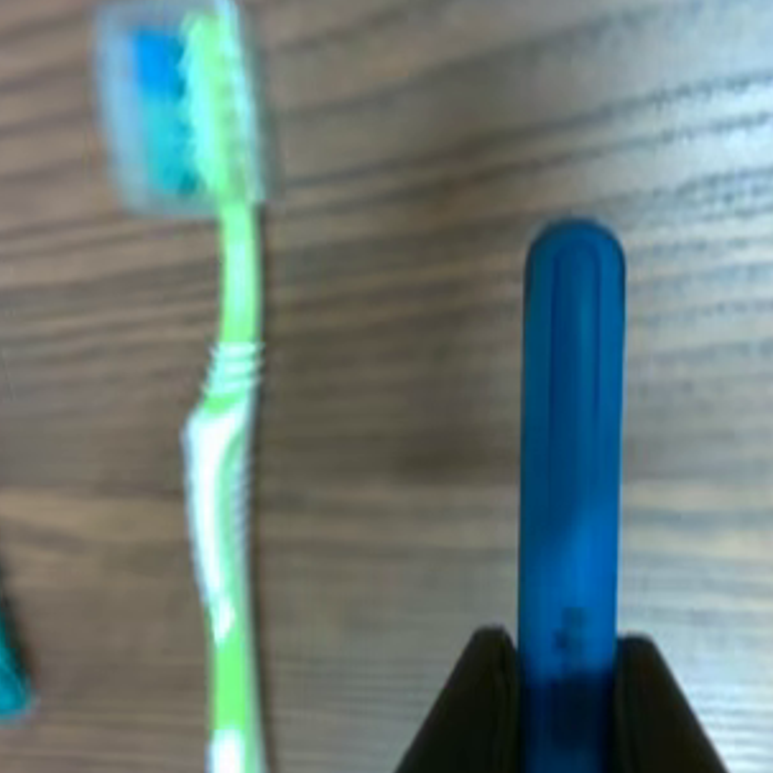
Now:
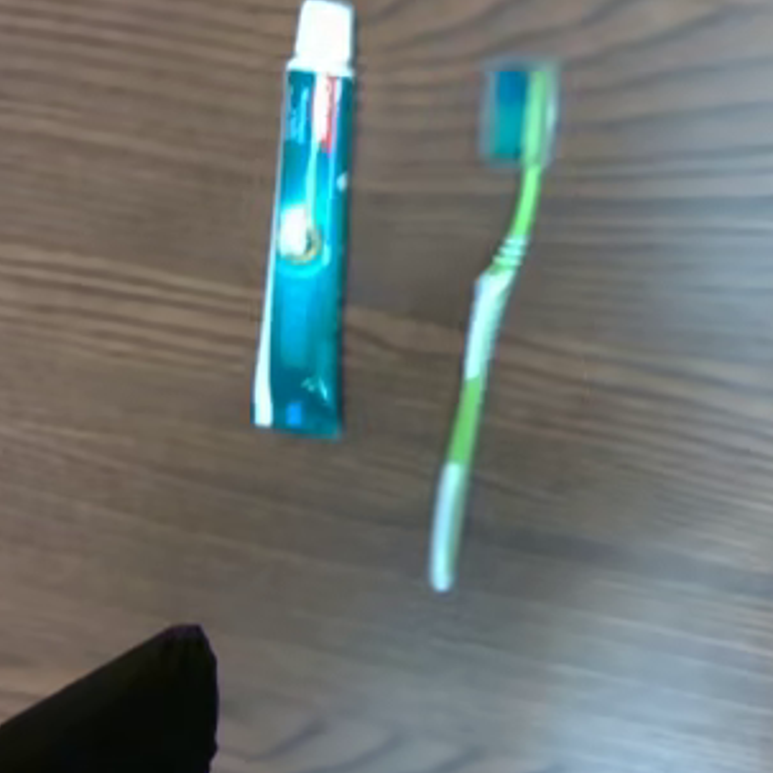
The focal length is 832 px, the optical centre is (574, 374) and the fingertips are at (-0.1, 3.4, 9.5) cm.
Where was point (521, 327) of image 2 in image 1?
[299, 481]
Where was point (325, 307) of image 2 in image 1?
out of view
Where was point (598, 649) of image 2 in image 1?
out of view
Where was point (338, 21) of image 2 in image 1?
out of view
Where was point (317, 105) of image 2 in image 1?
out of view
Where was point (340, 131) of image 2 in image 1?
out of view
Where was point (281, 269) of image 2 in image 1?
out of view
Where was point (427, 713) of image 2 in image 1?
out of view
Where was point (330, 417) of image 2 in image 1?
[2, 685]
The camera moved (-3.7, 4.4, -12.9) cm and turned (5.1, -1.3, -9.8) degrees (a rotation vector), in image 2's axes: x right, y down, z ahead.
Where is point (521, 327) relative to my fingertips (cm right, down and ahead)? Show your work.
In image 1: (299, 481)
Lens distortion: small
Without the rotation = (299, 481) rotated by (-5.1, 1.3, 9.8) degrees = (296, 508)
Shift in x = 296 - 521 = -225 px
Pixels from centre = 296 - 574 = -278 px
Depth = (focal length * move right - pixels from centre * move ahead) / shift = (832 * (-3.7) - (-278) * (-12.9)) / (-225) = (-3078.4 - 3586.2) / (-225) = -6664.6 / (-225) = 29.6 cm
Right of the camera = (x - centre x) * depth / focal length = (521 - 574) * 29.6 / 832 = -1.9 cm
Down from the camera = (y - centre y) * depth / focal length = (327 - 374) * 29.6 / 832 = -1.7 cm
Offset = (right, down, depth) - fingertips = (-1.9, -1.7, 29.6) - (-0.1, 3.4, 9.5) = (-1.8, -5.1, 20.1) cm
Between the fingers? no
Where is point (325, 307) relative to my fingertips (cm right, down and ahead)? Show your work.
In image 1: out of view, so can't triangulate
Depth: about 28.4 cm
Right of the camera = (x - centre x) * depth / focal length = (325 - 574) * 28.4 / 832 = -8.5 cm
Down from the camera = (y - centre y) * depth / focal length = (307 - 374) * 28.4 / 832 = -2.3 cm
Offset = (right, down, depth) - fingertips = (-8.5, -2.3, 28.4) - (-0.1, 3.4, 9.5) = (-8.4, -5.7, 18.9) cm
Between the fingers? no
